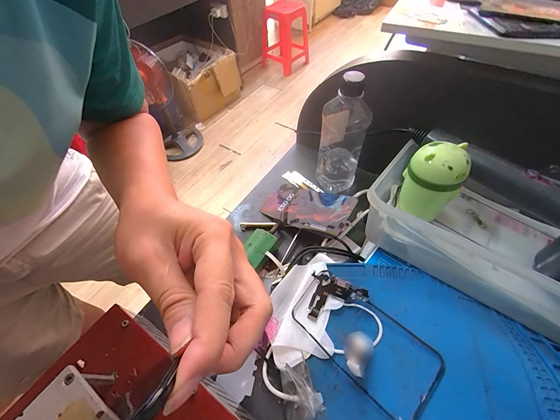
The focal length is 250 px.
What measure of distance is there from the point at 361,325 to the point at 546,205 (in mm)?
217

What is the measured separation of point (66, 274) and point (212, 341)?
49.2 cm

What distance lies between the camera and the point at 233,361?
142 millimetres

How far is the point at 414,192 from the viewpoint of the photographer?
0.992 ft

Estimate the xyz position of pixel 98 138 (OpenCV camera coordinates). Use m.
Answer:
(-0.237, -0.094, 0.328)

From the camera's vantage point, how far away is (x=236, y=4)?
1.953 meters

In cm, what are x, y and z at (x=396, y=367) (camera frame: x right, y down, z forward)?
(11.5, 15.5, 24.8)

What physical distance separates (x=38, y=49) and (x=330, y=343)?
371 millimetres

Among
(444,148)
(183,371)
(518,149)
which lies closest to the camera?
(183,371)

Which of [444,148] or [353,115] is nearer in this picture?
[444,148]

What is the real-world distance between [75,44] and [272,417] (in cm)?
41.6

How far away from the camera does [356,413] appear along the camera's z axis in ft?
0.799

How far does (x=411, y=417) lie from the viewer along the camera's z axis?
222mm

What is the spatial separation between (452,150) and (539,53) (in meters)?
0.133

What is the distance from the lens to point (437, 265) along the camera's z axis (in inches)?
11.08

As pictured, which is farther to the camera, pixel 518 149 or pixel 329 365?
pixel 518 149

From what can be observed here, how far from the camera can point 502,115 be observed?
1.046ft

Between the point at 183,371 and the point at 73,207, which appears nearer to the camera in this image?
the point at 183,371

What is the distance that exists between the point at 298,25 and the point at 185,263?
2.779m

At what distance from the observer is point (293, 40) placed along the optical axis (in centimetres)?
234.6

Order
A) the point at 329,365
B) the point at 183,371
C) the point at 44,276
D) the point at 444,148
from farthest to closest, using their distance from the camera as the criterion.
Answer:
1. the point at 44,276
2. the point at 329,365
3. the point at 444,148
4. the point at 183,371

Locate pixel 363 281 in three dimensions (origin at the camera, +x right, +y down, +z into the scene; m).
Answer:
(0.100, 0.086, 0.301)

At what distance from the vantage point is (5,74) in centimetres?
18.3
